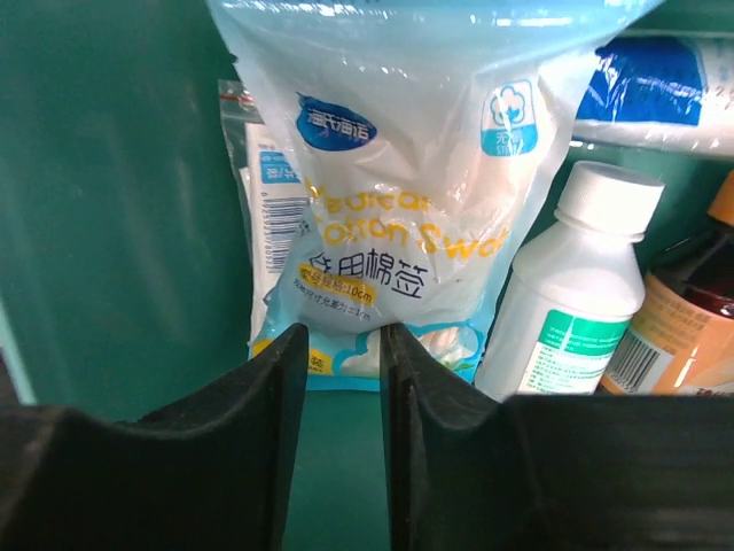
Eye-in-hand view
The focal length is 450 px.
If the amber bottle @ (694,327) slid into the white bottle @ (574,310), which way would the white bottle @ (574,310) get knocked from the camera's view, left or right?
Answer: left
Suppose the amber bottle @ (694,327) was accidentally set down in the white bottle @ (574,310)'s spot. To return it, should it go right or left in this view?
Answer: right
